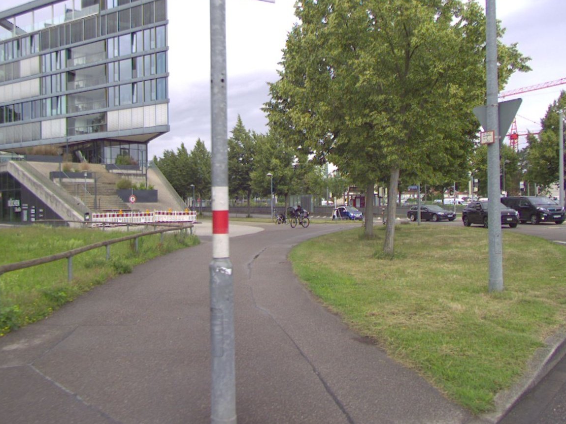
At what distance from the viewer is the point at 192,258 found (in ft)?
45.3

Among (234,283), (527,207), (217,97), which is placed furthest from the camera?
(527,207)

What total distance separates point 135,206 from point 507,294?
39676mm

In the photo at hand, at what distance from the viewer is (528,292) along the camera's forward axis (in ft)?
25.6

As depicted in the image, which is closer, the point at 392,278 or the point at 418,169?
the point at 392,278

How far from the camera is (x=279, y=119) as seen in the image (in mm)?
20714

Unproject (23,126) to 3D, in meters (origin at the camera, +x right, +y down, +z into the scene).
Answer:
(-35.94, -11.48, 64.06)

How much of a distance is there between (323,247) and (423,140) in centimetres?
559

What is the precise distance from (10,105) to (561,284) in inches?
2867

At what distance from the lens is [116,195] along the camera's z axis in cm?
4407

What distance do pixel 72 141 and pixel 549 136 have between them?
60.1 m

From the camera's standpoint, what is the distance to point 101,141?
59.2 m

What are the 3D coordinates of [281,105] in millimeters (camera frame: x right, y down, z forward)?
(-150, -4751, 22630)

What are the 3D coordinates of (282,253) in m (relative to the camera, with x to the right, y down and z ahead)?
(-0.08, 1.25, 15.65)

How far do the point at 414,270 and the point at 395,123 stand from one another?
13.7 ft

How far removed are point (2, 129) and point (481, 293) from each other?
73.4 meters

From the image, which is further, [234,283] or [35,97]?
[35,97]

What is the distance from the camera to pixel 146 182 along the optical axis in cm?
5336

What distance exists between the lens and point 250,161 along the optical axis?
211 feet

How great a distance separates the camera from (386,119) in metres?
12.9

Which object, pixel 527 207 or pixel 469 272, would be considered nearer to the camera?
pixel 469 272

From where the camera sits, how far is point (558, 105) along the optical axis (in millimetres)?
66775

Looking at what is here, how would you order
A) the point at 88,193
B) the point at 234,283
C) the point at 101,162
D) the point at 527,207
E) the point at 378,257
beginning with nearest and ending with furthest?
the point at 234,283, the point at 378,257, the point at 527,207, the point at 88,193, the point at 101,162
